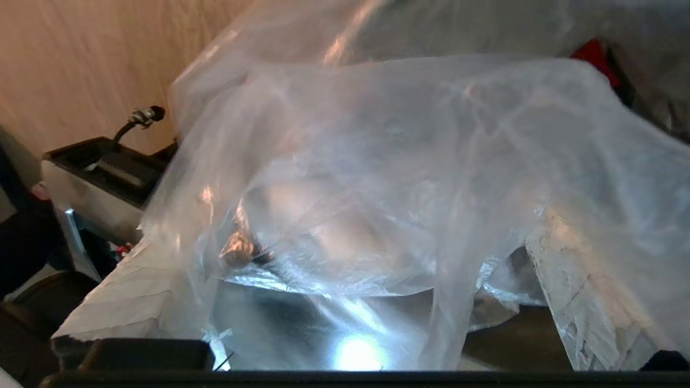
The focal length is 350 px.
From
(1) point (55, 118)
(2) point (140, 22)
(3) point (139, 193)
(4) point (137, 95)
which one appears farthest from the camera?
(1) point (55, 118)

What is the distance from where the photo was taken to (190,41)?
0.576 meters

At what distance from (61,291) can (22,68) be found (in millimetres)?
766

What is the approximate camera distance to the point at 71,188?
48.0cm

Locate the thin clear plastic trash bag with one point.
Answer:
(409,178)

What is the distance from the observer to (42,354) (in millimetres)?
379

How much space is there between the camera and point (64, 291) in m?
0.485

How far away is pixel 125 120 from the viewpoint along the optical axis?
2.636ft

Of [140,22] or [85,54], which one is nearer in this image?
[140,22]

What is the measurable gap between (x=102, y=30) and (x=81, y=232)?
0.394 metres

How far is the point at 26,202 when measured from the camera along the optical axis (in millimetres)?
1336

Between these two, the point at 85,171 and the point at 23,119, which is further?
the point at 23,119

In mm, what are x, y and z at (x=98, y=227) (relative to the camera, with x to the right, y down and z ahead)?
(-373, 48, 519)

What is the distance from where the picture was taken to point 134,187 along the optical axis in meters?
0.434

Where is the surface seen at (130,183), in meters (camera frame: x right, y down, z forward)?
(-0.274, -0.015, 0.438)

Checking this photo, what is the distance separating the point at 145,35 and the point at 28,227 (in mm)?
1085

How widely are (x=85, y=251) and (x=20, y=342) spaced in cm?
28.0

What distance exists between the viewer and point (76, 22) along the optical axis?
0.697 m
